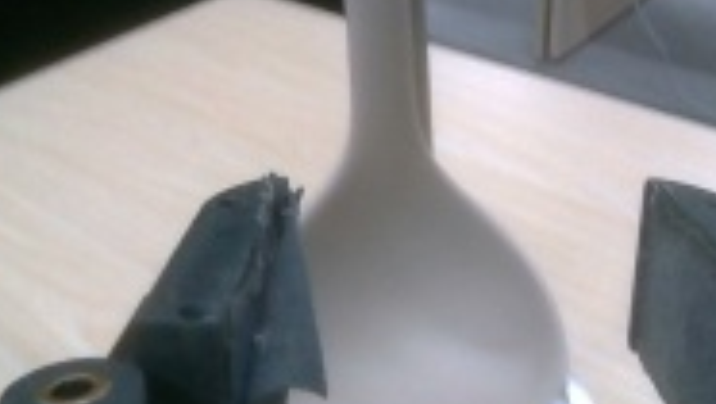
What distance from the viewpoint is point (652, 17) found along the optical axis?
227.3cm

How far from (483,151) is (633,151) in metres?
0.09

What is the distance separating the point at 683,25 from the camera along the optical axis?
2230 mm

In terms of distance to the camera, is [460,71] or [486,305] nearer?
[486,305]

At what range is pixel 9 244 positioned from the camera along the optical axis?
19.16 inches

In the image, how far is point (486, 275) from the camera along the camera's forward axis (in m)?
0.22

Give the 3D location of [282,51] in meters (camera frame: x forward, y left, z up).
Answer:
(0.658, 0.058, 0.118)

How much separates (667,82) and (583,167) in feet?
5.37

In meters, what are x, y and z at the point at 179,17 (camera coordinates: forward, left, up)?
(0.726, 0.154, 0.160)

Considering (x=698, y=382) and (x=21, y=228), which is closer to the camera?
(x=698, y=382)

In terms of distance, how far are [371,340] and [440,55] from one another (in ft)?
1.45

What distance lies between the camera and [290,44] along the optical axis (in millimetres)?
669

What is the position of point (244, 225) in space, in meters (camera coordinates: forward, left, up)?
(0.089, 0.012, -0.002)

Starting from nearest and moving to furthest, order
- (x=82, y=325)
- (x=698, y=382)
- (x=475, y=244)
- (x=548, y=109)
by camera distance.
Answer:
(x=698, y=382)
(x=475, y=244)
(x=82, y=325)
(x=548, y=109)

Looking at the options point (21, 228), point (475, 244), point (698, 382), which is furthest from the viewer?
point (21, 228)

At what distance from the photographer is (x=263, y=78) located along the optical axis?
625 millimetres

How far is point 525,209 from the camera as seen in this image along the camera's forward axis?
47.4 centimetres

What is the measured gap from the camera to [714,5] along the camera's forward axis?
7.546 feet

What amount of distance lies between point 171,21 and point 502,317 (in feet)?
1.86

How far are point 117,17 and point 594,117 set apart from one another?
677mm

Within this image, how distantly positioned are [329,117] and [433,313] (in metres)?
0.37

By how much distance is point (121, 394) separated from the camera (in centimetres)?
6.7
